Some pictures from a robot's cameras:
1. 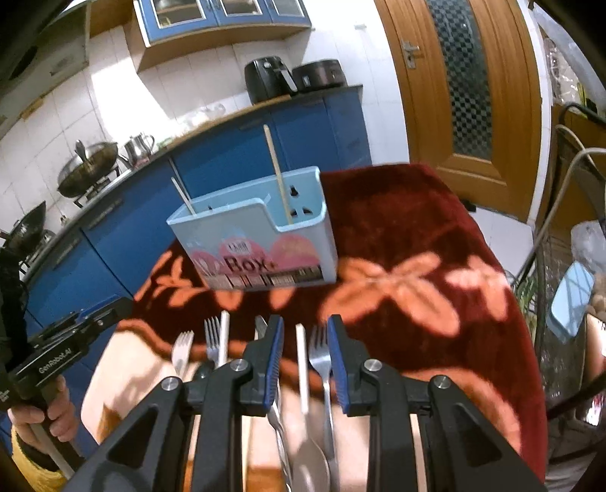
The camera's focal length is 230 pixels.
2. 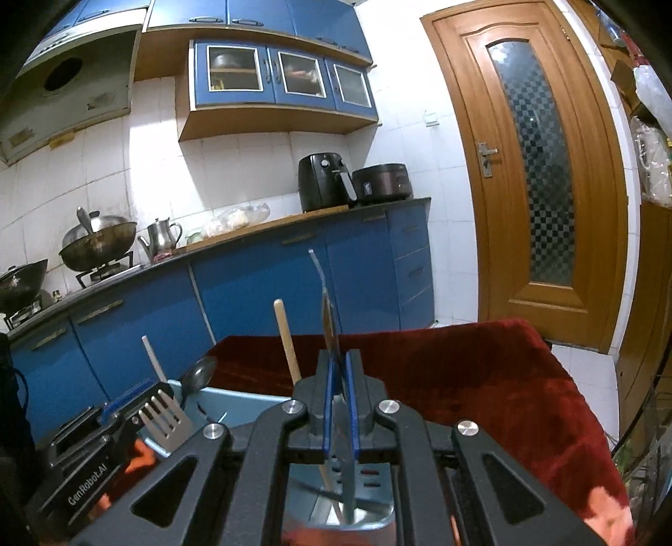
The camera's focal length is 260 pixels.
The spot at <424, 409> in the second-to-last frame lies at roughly 6.2 cm from the camera.
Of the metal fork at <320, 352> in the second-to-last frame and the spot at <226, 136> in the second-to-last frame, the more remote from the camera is the spot at <226, 136> in the second-to-last frame.
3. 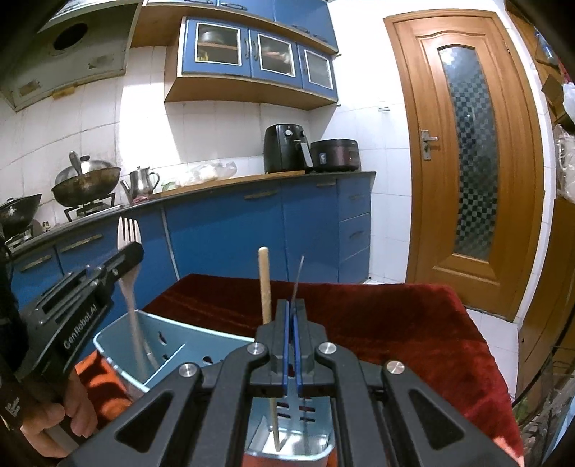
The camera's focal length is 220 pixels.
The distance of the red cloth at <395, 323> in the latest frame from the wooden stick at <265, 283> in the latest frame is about 23.9 cm.
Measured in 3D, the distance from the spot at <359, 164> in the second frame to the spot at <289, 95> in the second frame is 75.4 cm.
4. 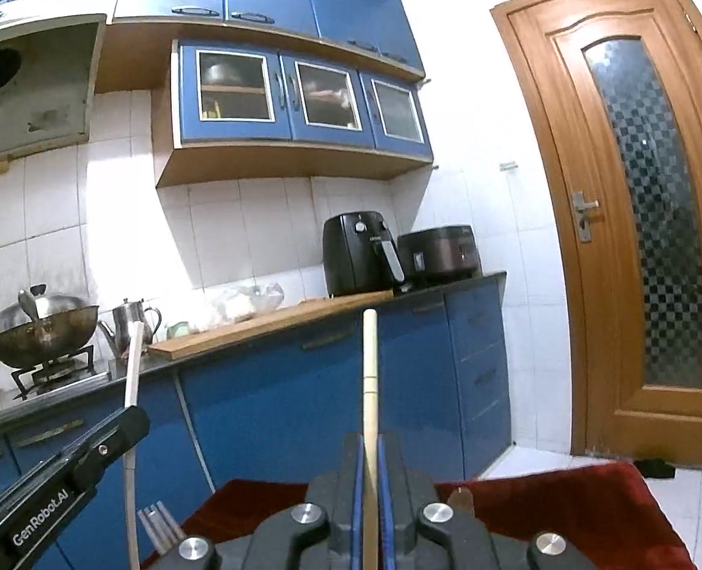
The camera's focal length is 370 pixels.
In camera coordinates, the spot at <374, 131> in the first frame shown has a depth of 134.1 cm.
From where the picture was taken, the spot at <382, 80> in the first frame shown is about 103.3 cm away.
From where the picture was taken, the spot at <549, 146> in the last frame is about 116.4 cm away.
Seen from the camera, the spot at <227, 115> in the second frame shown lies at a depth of 82.1 cm.
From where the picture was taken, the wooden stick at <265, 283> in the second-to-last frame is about 12.0 cm away.
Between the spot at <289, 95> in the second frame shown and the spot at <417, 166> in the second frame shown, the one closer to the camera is the spot at <289, 95> in the second frame shown.
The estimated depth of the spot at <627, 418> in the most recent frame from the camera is 102.3 cm.
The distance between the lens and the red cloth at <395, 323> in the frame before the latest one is 27.2 cm.
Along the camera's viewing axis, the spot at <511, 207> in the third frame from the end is 100.1 cm out.
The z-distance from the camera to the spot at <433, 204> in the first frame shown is 30.3 cm.
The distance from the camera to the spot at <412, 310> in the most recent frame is 106.8 cm.
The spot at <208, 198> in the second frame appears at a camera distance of 103.8 cm.
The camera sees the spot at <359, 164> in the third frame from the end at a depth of 155.6 cm.
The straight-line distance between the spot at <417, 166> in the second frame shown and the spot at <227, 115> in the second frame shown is 103.0 cm.
